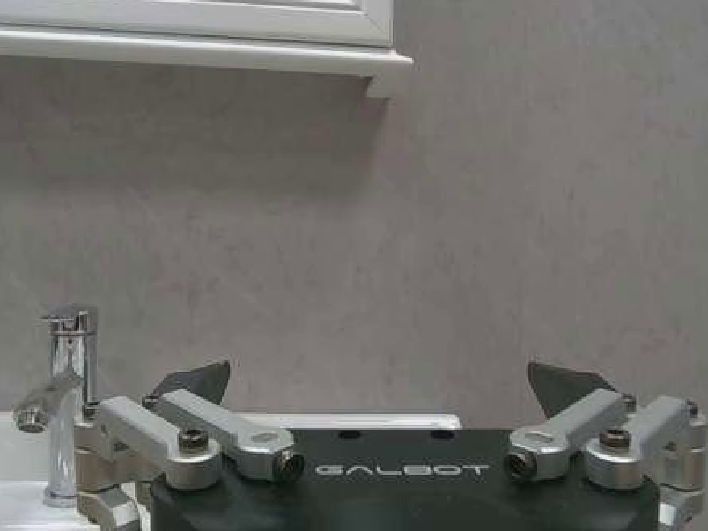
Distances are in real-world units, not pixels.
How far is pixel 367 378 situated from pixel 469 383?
11.8 cm

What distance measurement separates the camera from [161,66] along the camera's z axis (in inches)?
26.71

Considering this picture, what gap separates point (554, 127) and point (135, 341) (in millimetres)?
537

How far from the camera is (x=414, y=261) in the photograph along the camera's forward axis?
0.718 m

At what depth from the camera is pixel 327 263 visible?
0.706 meters

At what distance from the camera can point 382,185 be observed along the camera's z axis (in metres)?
0.711

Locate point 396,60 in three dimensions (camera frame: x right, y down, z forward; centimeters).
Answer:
(4.1, -19.8, 59.3)

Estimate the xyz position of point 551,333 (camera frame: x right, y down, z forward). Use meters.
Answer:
(0.231, 0.080, 0.740)

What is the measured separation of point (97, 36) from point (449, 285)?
449 millimetres

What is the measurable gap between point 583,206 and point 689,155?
15.2 centimetres

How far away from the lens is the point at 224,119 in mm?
688

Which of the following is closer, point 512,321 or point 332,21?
point 332,21

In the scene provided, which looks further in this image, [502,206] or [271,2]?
[502,206]

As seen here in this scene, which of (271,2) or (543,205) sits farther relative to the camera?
(543,205)

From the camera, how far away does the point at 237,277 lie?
0.695 meters

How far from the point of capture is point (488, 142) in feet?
2.378

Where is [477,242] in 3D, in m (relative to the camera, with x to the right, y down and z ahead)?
(0.142, -0.028, 0.726)

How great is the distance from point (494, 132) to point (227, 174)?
312mm

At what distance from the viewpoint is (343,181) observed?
2.316 feet

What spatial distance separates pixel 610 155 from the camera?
29.24 inches

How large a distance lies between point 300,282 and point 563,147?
34.9 cm
